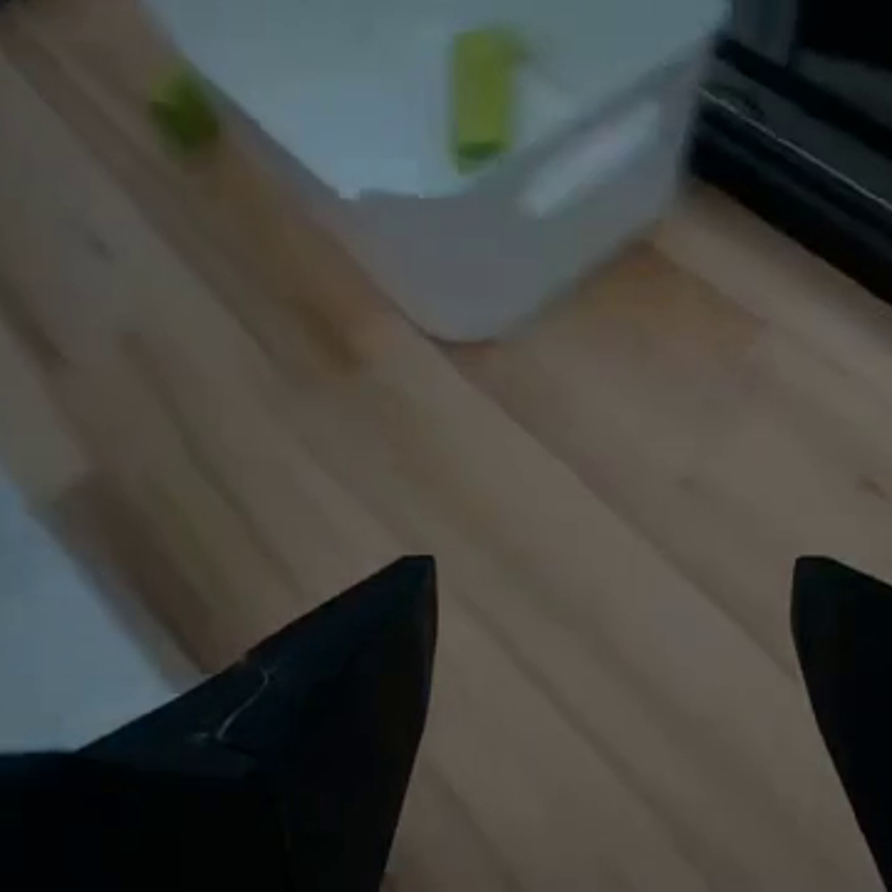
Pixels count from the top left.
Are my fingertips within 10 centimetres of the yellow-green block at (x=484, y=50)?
Nope
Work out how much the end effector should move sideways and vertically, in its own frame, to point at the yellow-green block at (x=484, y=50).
Left by 3.8 centimetres and up by 9.6 centimetres
